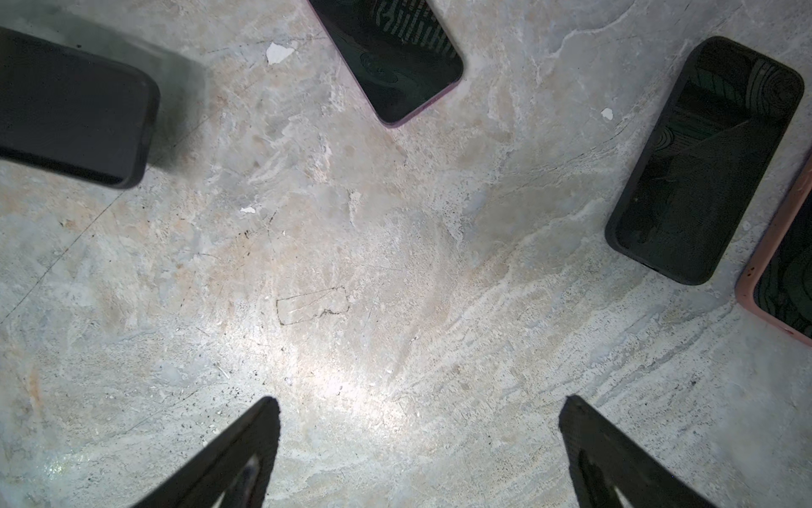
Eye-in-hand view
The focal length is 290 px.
Operator: Relative to my fingertips, how far to the side is the black phone case at [666, 113] (mm)? Just the number. Use signs: + is left.
Robot: -178
Operator: How far does the arm still need to advance before the fingertips are even with the black phone case at [666, 113] (mm)? Just the number.
Robot: 157
